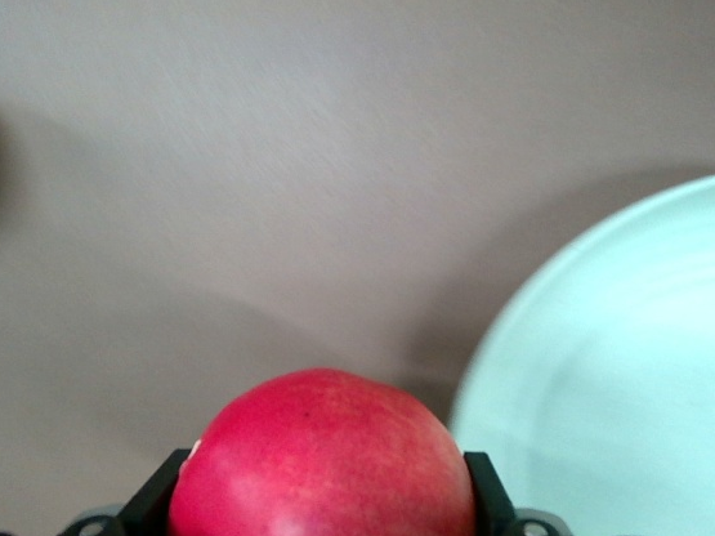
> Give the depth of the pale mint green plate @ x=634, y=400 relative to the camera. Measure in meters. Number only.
0.185
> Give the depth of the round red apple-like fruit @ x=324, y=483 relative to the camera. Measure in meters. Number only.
0.107
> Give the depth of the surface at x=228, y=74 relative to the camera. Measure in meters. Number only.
0.200
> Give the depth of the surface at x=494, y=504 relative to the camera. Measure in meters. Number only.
0.117
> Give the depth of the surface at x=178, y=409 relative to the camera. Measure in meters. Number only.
0.212
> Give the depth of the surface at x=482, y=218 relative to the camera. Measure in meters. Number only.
0.193
